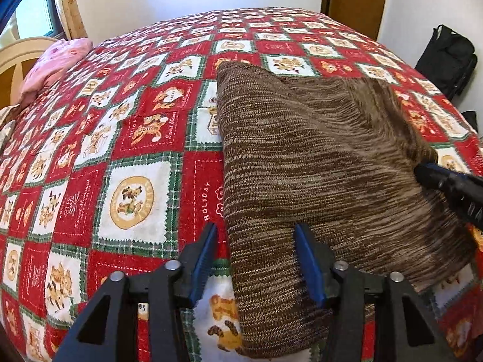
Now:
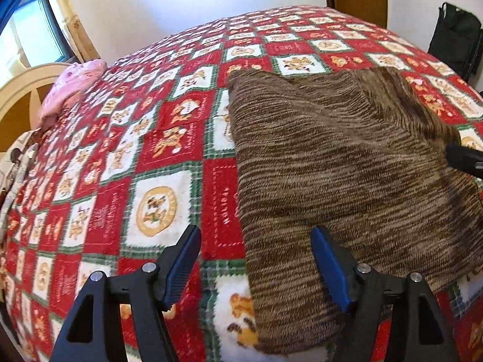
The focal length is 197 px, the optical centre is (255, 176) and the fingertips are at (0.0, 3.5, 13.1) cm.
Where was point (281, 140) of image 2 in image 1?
[272, 138]
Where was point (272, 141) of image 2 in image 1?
[263, 139]
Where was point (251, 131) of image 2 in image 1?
[242, 126]
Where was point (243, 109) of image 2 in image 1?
[234, 102]
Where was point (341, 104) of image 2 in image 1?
[331, 109]
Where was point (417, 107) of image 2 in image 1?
[403, 122]
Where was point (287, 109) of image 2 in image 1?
[281, 107]
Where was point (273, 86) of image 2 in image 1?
[266, 83]
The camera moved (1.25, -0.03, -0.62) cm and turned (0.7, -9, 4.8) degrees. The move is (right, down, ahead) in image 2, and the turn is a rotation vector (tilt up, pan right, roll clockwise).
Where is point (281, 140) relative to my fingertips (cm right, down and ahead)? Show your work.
In image 1: (272, 138)
Lens distortion: small
With the camera's turn undone = (272, 138) rotated by (-0.7, 9, -4.8) degrees = (300, 137)
Parallax in x = 300 - 281 = 19 px
Pixels from centre = 300 - 255 = 45 px
Depth = (focal length * move right - pixels from centre * move ahead) / parallax = (197 * 1.25 - 45 * (-0.62)) / 19 = (246.25 - (-27.9)) / 19 = 274.15 / 19 = 14.4 cm
Right of the camera = (x - centre x) * depth / focal length = (281 - 255) * 14.4 / 197 = 1.9 cm
Down from the camera = (y - centre y) * depth / focal length = (140 - 176) * 14.4 / 197 = -2.6 cm
Offset = (right, down, depth) - fingertips = (1.9, -2.6, 14.4) - (0.0, 3.5, 13.1) = (1.9, -6.1, 1.3) cm
Between the fingers? no
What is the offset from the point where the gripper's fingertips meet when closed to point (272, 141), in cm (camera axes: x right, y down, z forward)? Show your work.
In image 1: (263, 139)
Lens distortion: small
With the camera's turn undone = (263, 139) rotated by (-0.7, 9, -4.8) degrees = (291, 139)
Parallax in x = 291 - 272 = 19 px
Pixels from centre = 291 - 255 = 36 px
Depth = (focal length * move right - pixels from centre * move ahead) / parallax = (197 * 1.25 - 36 * (-0.62)) / 19 = (246.25 - (-22.32)) / 19 = 268.57 / 19 = 14.1 cm
Right of the camera = (x - centre x) * depth / focal length = (272 - 255) * 14.1 / 197 = 1.2 cm
Down from the camera = (y - centre y) * depth / focal length = (141 - 176) * 14.1 / 197 = -2.5 cm
Offset = (right, down, depth) - fingertips = (1.2, -2.5, 14.1) - (0.0, 3.5, 13.1) = (1.2, -6.0, 1.0) cm
Between the fingers? no
